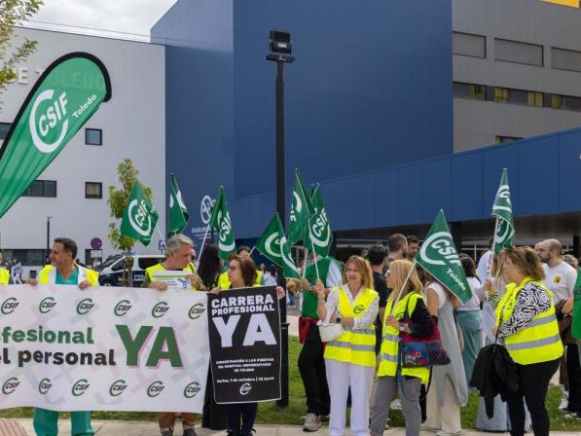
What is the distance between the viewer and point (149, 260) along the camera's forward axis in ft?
88.4

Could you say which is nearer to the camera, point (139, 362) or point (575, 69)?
point (139, 362)

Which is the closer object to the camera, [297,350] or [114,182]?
[297,350]

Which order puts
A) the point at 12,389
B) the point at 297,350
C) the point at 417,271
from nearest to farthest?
the point at 12,389 < the point at 417,271 < the point at 297,350

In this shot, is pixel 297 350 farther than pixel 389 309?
Yes

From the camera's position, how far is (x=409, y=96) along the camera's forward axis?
1603 inches

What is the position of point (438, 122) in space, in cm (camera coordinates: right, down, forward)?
(831, -544, 4160)

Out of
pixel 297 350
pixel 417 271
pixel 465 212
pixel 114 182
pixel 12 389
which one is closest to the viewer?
pixel 12 389

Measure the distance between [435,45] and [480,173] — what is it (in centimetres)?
1949

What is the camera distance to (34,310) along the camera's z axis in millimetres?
6271

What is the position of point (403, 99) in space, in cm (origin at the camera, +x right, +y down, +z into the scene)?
(620, -656, 4048)

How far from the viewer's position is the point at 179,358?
663 cm

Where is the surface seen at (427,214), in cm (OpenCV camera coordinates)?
(481, -12, 2595)

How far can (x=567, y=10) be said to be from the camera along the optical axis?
4614cm

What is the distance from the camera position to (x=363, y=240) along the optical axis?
37.9 meters

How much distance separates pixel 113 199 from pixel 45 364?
104ft

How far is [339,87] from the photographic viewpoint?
126 feet

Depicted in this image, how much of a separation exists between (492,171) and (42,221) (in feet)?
86.3

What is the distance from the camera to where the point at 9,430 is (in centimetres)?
706

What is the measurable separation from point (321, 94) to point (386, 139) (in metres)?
4.70

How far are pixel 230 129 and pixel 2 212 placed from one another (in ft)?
103

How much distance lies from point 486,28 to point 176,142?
1944cm

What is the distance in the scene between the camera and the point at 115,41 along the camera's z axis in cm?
4143
